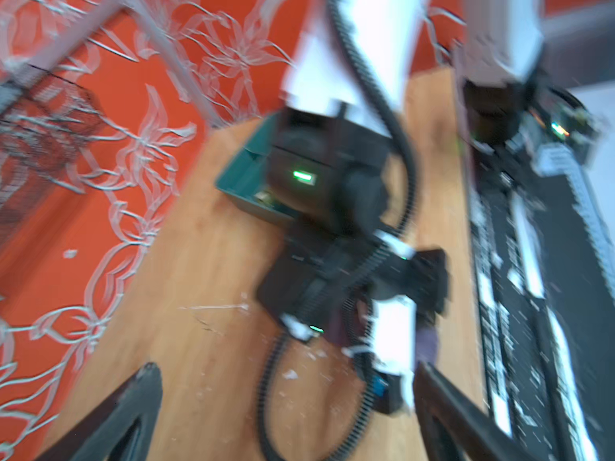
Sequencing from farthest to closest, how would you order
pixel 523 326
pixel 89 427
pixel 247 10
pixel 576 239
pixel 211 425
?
pixel 247 10 > pixel 211 425 > pixel 576 239 > pixel 523 326 > pixel 89 427

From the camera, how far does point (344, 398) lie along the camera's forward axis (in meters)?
0.348

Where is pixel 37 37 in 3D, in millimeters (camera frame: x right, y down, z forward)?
(-548, -365, 482)

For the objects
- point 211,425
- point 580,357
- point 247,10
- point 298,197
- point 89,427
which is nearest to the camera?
point 89,427

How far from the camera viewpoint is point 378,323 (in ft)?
0.830

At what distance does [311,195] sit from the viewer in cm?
17.4

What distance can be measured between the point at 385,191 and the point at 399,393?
0.165 meters

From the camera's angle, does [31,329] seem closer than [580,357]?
No

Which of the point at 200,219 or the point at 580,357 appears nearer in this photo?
the point at 580,357

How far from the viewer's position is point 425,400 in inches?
3.57

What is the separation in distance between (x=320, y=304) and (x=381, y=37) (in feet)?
0.540

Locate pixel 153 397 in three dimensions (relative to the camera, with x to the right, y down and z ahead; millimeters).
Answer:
(-52, 53, 87)

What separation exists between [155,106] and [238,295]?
1.964 ft

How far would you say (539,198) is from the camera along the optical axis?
15.46 inches

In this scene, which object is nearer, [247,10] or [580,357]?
[580,357]

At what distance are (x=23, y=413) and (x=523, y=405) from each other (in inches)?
31.38

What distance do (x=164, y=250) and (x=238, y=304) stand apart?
0.292 metres

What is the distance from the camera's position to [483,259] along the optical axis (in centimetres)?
38.1

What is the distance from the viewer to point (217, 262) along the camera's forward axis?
0.553m

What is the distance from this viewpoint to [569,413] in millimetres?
282

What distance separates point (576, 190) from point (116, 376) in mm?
796

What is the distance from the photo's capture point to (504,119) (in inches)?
15.72

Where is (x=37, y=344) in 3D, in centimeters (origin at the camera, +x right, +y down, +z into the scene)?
(-53.9, 21.3, 49.1)
